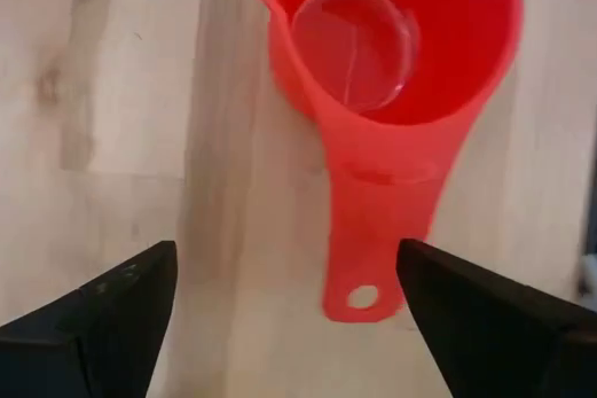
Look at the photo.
To line the hand up with the red cup at pixel (399, 54), how far left or right, and how far up or down? Roughly is fine. Say it as you would aloud.
Answer: right two inches, then up two inches
